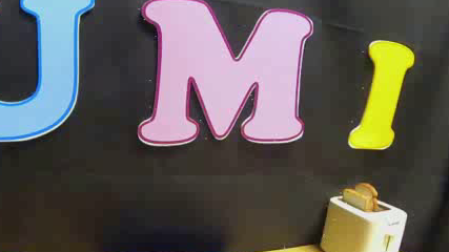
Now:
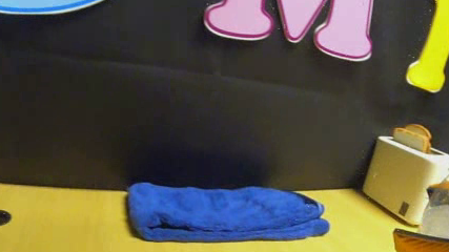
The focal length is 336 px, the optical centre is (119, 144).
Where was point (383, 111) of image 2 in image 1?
[330, 175]
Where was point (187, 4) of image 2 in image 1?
[125, 120]
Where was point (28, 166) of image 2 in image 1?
[20, 245]
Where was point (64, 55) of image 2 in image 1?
[35, 166]
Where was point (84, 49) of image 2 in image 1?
[49, 162]
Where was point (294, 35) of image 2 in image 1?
[221, 133]
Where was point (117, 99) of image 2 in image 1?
[79, 196]
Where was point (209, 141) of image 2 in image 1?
[159, 222]
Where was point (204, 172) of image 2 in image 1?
[160, 245]
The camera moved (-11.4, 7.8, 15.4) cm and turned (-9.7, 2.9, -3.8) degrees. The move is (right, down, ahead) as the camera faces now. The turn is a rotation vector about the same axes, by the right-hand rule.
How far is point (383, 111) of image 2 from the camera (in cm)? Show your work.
In image 1: (330, 175)
Lens distortion: too large to triangulate
Depth ~ 55.4 cm
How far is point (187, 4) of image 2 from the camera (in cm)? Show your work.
In image 1: (125, 120)
Lens distortion: too large to triangulate
Depth ~ 44.2 cm
